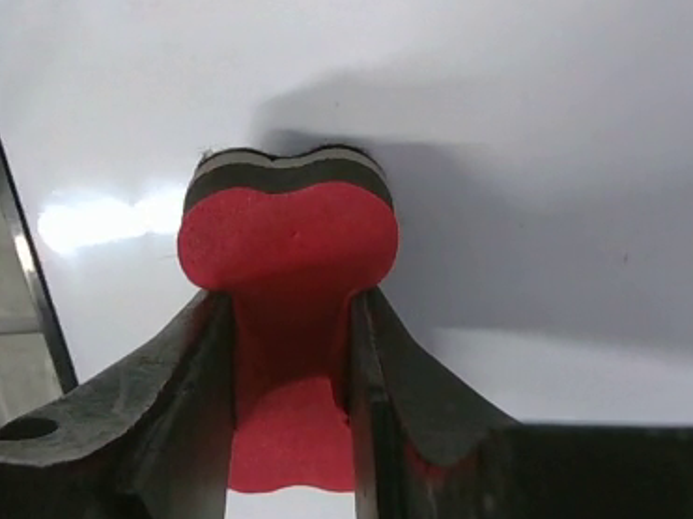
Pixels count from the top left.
[INFO] nearer item, pixel column 303, row 43 vs pixel column 434, row 364: pixel column 434, row 364
[INFO] extra camera distance pixel column 167, row 208 compared to pixel column 411, row 51: 3.0 cm
[INFO] 3D distance between pixel column 497, row 131 and pixel column 303, row 43: 3.9 cm
[INFO] estimated depth of pixel column 452, row 299: 15.7 cm
